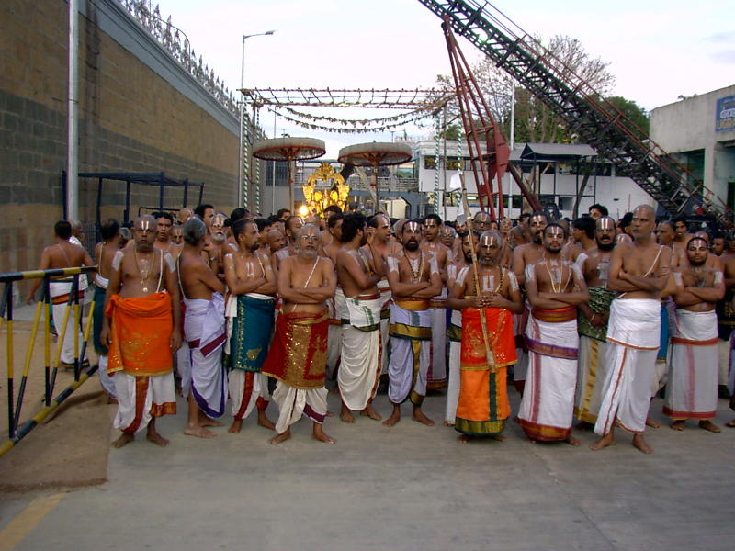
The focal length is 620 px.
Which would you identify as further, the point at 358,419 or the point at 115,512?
the point at 358,419

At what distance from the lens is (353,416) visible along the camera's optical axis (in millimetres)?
5977

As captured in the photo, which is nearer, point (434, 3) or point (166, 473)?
point (166, 473)

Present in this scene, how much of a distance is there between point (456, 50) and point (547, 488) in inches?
636

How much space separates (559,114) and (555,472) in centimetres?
1732

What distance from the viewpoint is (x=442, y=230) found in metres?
9.12

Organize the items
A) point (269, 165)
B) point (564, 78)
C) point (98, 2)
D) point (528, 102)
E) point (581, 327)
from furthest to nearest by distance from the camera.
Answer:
point (269, 165) → point (528, 102) → point (564, 78) → point (98, 2) → point (581, 327)

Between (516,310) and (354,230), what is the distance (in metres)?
1.71

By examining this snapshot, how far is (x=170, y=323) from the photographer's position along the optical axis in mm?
5074

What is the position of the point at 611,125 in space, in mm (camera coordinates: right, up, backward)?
(7559, 4655, -19188)

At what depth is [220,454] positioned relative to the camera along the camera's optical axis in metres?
4.91

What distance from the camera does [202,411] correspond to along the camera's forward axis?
558cm

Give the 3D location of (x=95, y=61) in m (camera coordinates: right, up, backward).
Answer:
(-5.82, 4.57, -13.23)

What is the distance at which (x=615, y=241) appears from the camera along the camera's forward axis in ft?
20.4

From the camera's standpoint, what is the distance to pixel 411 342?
577cm

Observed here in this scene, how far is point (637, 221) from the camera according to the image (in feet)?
17.2

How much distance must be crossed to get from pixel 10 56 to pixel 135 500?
27.9 feet

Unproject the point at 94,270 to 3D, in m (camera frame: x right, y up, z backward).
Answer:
(-2.73, 0.05, -6.19)

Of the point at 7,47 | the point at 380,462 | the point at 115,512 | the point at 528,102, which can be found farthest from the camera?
the point at 528,102

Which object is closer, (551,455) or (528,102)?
(551,455)

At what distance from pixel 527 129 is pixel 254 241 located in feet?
107

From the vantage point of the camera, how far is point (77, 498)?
4055 millimetres

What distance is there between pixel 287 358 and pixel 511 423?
2.29m
